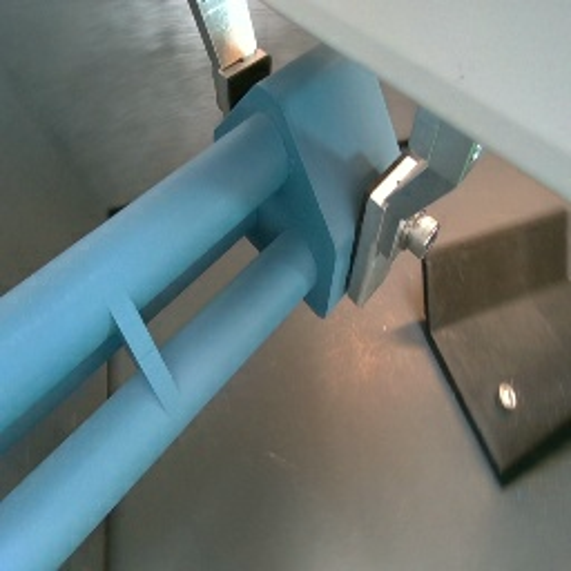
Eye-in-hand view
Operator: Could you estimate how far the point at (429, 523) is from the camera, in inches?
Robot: 7.2 in
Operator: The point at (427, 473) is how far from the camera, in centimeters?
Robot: 19.5 cm
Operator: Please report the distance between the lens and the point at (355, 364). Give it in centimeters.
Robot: 22.7 cm
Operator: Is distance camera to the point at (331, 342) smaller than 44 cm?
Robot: yes
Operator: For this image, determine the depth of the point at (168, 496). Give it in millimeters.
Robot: 186 mm
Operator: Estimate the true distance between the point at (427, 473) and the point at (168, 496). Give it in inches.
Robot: 5.6 in
